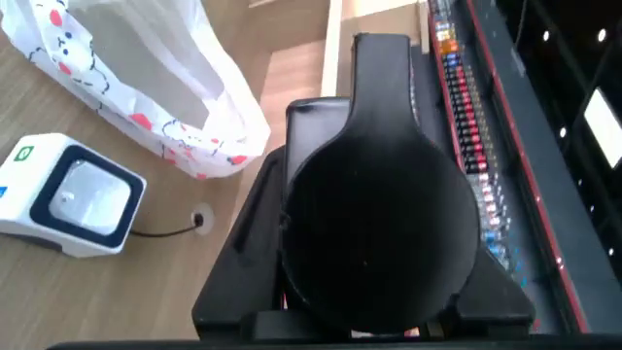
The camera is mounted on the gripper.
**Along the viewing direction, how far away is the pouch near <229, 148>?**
Roughly 42.0 cm.

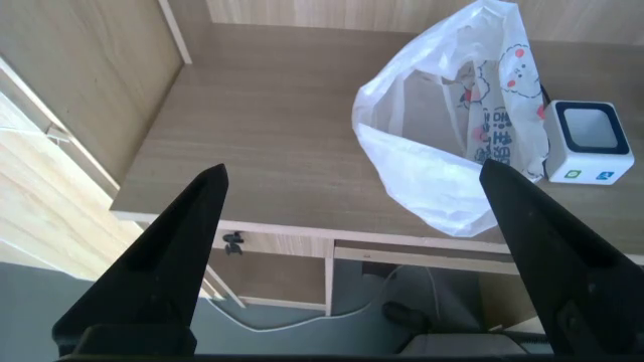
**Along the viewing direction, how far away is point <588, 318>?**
Roughly 7.5 cm.

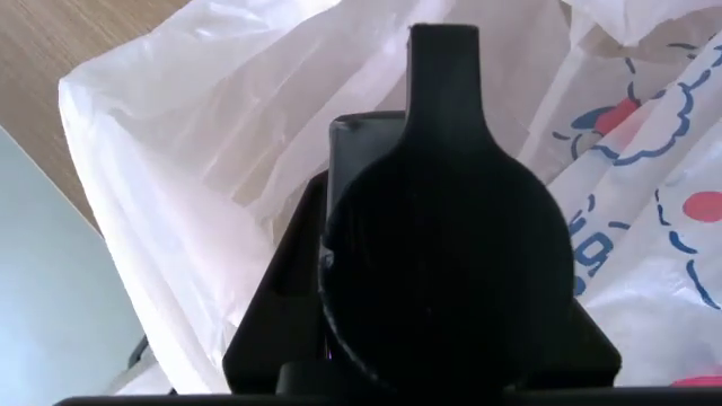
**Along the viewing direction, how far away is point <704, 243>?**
Roughly 10.4 cm.

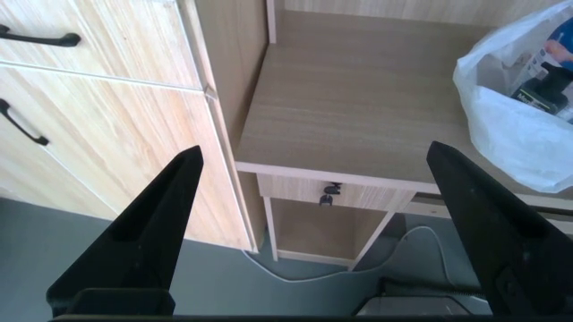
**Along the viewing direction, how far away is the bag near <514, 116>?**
Roughly 40.2 cm.

